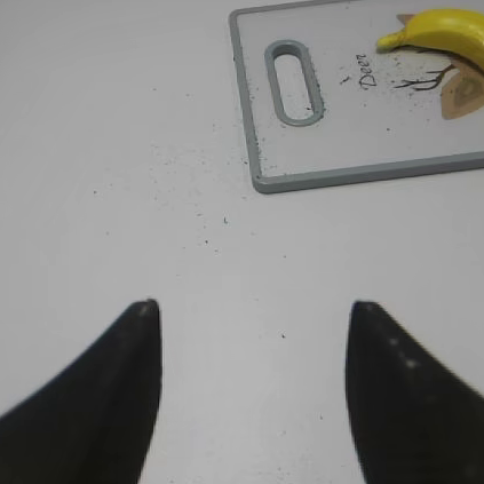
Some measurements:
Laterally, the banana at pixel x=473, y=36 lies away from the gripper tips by eighteen centimetres to the right.
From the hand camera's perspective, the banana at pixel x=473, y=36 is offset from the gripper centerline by three centimetres up.
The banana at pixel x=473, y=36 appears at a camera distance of forty-seven centimetres.
